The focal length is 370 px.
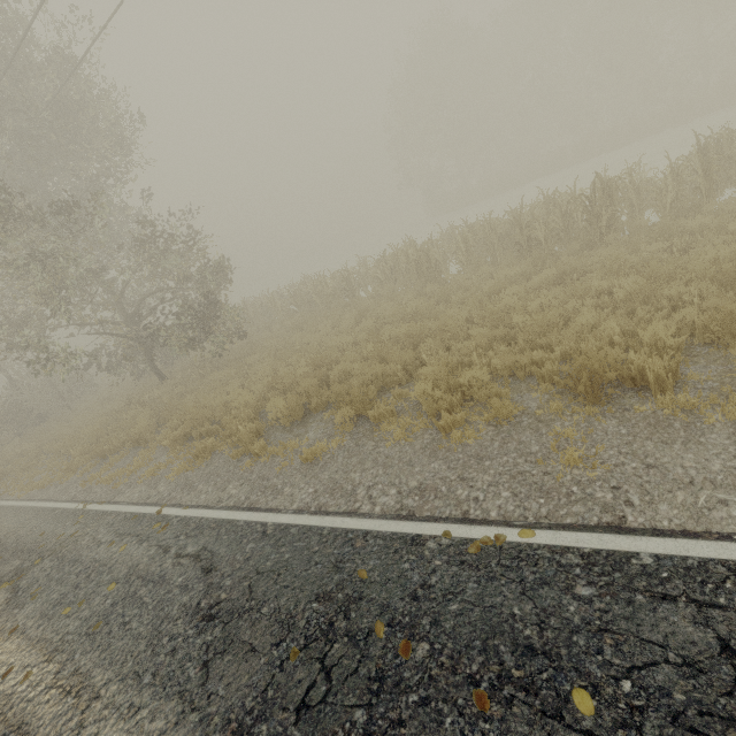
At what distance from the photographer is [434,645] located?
118 inches

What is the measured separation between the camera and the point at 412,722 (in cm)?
261

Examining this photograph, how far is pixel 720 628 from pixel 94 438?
15.8 metres

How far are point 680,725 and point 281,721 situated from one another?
2.73 m

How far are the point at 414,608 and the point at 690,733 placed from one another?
189 cm

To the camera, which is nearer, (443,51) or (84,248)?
(84,248)

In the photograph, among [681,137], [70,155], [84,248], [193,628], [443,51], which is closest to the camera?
[193,628]

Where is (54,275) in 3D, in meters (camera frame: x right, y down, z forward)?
(-9.77, -2.89, 11.48)

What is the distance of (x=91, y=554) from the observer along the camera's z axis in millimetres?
6508

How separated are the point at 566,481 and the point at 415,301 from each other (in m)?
7.88

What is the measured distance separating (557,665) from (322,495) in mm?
3660

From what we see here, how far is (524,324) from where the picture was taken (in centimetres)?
745

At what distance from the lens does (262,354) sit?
47.4 feet

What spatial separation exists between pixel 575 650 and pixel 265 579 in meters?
3.26

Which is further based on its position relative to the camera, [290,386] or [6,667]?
[290,386]

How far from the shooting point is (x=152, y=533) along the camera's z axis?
6371 mm

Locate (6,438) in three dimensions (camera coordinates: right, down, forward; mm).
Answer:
(-21468, 4198, 21844)

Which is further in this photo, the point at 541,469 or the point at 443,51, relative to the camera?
the point at 443,51

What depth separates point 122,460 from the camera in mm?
11047

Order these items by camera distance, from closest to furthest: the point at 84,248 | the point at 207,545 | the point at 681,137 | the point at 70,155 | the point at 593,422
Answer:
the point at 593,422, the point at 207,545, the point at 84,248, the point at 70,155, the point at 681,137

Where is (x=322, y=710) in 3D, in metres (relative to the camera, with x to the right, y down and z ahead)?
(-0.36, 2.69, 2.90)

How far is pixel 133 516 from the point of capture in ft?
23.5
